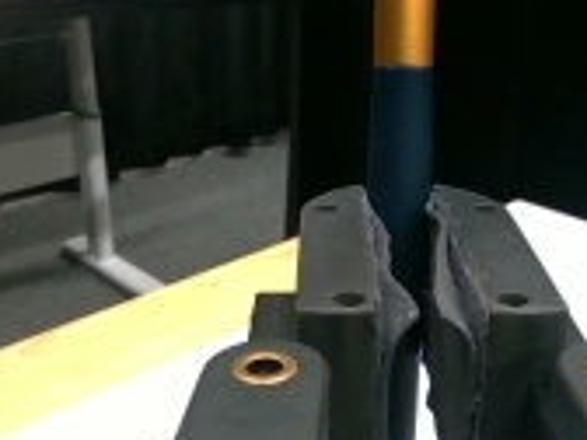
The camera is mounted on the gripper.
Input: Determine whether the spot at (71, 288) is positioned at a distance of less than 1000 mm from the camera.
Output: nope
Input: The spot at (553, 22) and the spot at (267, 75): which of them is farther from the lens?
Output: the spot at (267, 75)
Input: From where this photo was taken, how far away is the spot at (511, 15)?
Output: approx. 1156 mm
